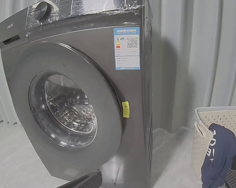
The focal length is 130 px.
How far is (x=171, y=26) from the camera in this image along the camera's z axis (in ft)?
2.455

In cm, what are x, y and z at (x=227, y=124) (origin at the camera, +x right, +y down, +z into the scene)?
(63.3, 17.8, 59.7)

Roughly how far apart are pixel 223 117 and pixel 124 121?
23.35 inches

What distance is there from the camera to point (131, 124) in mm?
422

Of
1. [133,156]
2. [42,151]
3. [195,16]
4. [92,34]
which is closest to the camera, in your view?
[92,34]

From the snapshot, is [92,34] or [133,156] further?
[133,156]

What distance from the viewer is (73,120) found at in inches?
23.98

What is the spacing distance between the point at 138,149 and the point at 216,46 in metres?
0.799

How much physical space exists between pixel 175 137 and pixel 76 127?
71.4 centimetres

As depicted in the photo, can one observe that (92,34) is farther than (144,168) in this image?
No

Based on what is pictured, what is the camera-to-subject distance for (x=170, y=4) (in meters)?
0.706

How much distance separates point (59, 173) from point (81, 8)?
77.0cm

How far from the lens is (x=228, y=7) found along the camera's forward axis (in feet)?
1.960

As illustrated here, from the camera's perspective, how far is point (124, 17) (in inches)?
12.49

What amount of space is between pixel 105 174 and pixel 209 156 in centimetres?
46.4

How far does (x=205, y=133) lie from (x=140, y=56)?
0.418 metres

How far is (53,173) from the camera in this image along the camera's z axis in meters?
0.704

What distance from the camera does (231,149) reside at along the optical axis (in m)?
0.339

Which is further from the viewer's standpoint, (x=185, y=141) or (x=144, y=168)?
(x=185, y=141)

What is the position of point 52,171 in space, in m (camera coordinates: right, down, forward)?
(-0.406, 0.426, 0.699)

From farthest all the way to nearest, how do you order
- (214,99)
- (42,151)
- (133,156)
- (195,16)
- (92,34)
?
(214,99) → (195,16) → (42,151) → (133,156) → (92,34)

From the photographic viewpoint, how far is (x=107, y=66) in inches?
14.84

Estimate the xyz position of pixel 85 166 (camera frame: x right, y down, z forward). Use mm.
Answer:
(-149, 292, 516)
